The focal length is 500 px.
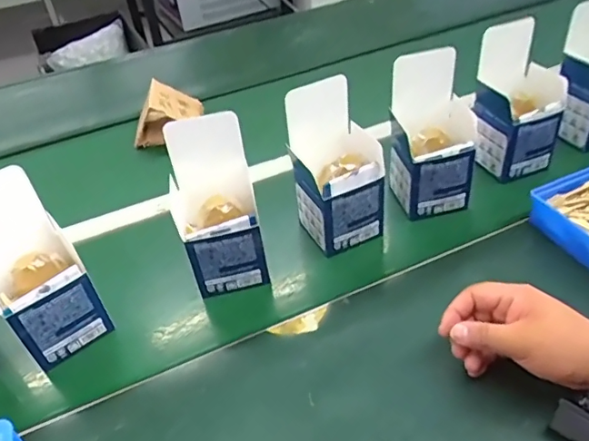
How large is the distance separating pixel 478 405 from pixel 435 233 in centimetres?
25.0

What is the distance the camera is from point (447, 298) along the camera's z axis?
0.535 meters

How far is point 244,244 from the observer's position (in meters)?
0.534

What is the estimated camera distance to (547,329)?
42.1 centimetres

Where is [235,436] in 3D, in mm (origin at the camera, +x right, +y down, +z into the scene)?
(-53, 197, 459)

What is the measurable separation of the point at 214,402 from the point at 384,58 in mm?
408

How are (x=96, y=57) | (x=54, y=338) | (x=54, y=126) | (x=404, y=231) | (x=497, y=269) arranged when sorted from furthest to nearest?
(x=96, y=57), (x=54, y=126), (x=404, y=231), (x=497, y=269), (x=54, y=338)

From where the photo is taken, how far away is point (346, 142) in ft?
1.976

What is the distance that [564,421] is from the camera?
40.5cm

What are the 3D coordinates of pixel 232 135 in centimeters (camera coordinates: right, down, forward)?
(-6.5, -8.9, 52.9)

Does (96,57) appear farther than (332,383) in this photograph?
Yes

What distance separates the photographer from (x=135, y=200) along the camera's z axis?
3.450 feet

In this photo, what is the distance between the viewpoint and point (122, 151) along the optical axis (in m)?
0.992

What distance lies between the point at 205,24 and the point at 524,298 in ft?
5.953

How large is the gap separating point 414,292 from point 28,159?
2.721 feet

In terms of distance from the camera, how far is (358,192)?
554 millimetres

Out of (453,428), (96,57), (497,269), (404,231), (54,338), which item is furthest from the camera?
(96,57)

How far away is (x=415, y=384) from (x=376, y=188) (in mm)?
211

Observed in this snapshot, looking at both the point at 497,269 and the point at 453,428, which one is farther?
the point at 497,269

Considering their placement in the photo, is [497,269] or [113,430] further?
[497,269]

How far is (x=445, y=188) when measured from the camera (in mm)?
605

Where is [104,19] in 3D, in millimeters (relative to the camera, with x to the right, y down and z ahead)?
(-825, -876, 2195)

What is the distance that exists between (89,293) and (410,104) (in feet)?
1.509
